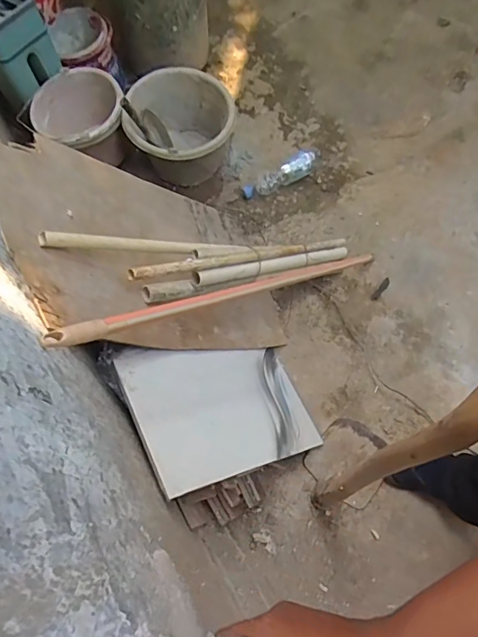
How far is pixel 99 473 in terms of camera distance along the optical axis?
0.478m

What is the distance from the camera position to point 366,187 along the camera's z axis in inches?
55.57

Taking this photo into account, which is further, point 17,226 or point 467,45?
point 467,45

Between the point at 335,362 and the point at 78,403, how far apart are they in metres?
0.771

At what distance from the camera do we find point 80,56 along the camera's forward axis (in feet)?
4.644

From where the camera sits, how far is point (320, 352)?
3.903 ft

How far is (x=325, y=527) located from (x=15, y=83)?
4.661 ft

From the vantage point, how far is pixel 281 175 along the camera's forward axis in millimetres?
1393

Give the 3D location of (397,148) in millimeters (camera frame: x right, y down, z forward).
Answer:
(518, -549, 1495)

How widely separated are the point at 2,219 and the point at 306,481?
0.828 m

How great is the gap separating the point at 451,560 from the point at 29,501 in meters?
1.034

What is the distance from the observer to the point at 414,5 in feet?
5.733

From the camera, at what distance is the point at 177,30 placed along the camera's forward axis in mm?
1457

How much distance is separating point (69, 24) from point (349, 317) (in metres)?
1.252

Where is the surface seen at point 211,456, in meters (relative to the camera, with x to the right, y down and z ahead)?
(-0.047, 0.242, 0.792)

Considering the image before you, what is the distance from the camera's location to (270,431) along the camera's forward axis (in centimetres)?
95.6

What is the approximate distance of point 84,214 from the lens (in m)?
0.836

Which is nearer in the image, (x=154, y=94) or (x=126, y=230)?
(x=126, y=230)

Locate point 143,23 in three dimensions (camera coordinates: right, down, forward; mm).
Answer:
(-280, -870, 1422)

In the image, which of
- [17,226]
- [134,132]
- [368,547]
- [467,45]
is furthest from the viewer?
[467,45]

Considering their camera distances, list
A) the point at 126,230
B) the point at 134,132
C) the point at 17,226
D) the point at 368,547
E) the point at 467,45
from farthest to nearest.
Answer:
1. the point at 467,45
2. the point at 134,132
3. the point at 368,547
4. the point at 126,230
5. the point at 17,226

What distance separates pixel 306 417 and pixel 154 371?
0.462 meters

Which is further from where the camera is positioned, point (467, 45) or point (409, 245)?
point (467, 45)
